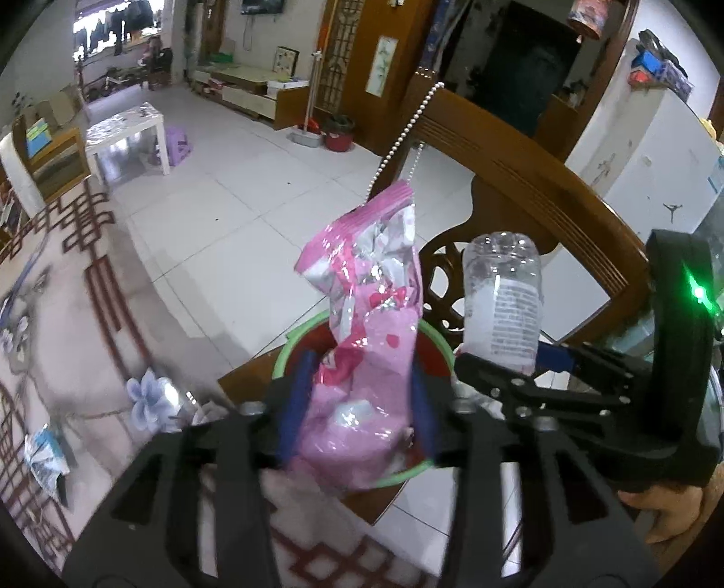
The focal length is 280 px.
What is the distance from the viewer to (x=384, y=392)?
0.326ft

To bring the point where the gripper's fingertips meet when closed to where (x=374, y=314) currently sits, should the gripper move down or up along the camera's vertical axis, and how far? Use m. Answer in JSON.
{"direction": "up", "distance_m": 0.022}

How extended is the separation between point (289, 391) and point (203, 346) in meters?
1.024

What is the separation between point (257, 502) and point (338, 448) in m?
0.052

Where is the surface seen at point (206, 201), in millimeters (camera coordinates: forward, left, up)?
(1377, 877, 475)

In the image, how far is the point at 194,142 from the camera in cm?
174.7

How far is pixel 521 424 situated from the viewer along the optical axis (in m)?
0.066

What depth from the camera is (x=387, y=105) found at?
5.778 feet

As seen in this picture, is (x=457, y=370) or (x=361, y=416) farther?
(x=457, y=370)

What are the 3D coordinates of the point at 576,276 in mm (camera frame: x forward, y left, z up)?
(1173, -1174, 39)

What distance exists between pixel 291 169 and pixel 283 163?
0.097 meters

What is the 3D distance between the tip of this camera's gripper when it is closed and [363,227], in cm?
6.2

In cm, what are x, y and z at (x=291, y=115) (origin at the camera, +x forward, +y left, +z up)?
(202.7, 58.6, 144.3)

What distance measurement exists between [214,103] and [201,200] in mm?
1906

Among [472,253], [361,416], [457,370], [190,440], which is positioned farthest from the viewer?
[472,253]

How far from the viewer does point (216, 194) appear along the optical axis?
142.2cm

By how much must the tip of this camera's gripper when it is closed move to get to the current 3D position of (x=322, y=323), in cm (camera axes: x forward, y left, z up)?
(24.1, 4.9, -1.8)

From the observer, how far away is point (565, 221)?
0.864 ft

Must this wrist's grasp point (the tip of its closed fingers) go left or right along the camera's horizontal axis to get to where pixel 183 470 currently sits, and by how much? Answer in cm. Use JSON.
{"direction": "left", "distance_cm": 4.7}

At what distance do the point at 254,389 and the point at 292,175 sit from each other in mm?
1498

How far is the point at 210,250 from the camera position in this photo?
118.3cm

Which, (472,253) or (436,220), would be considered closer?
(472,253)

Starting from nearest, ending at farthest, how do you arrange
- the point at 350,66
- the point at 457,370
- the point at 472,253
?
the point at 457,370 < the point at 472,253 < the point at 350,66

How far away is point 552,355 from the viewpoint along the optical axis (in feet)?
0.521

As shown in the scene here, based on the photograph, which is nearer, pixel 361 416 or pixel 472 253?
pixel 361 416

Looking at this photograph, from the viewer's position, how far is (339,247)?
0.435ft

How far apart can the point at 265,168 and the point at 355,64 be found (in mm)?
1070
